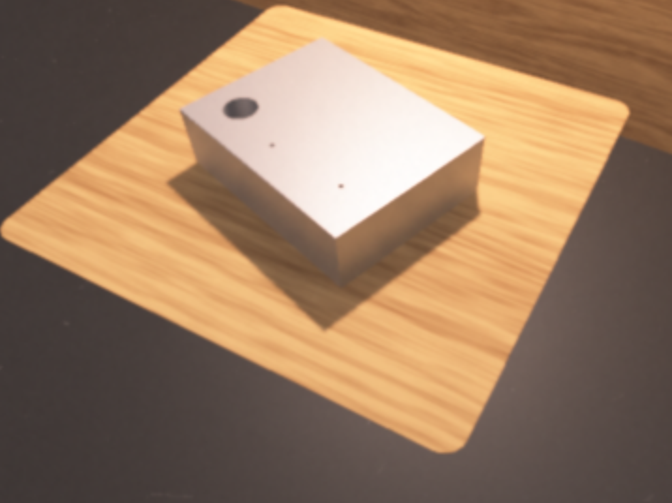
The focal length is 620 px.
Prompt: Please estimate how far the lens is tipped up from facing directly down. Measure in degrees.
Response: 41

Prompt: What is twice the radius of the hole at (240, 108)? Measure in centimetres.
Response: 3.2

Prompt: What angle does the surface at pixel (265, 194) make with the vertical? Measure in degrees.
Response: 1

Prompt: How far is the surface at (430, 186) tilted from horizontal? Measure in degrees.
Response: 89

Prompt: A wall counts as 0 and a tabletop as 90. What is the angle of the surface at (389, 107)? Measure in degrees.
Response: 90

